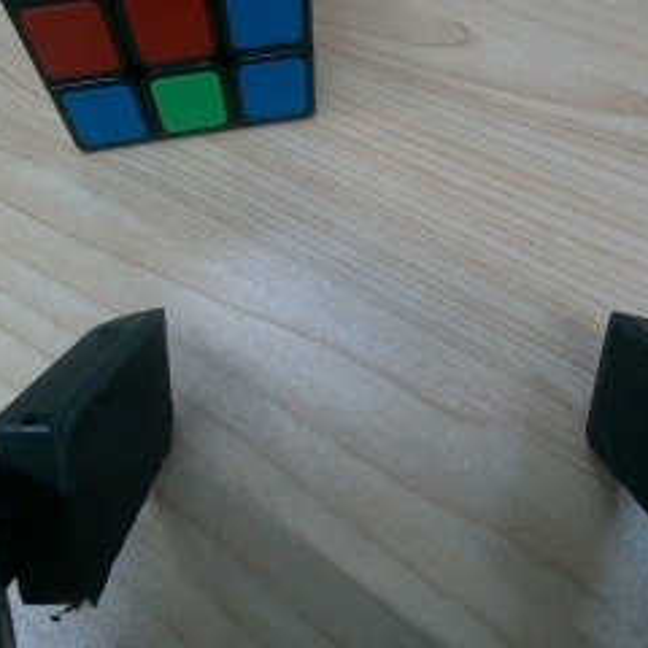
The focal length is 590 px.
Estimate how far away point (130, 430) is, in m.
0.075
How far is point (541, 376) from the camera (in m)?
0.107
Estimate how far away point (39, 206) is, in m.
0.127
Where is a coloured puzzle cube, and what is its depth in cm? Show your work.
Pixel: (157, 68)
Edge pixels: (41, 75), (311, 75)
Apparent size = 311 - 41 = 270 px
Actual size ≈ 5.4 cm
Depth = focal length × actual size / apparent size = 590 × 5.4 / 270 = 11.8 cm
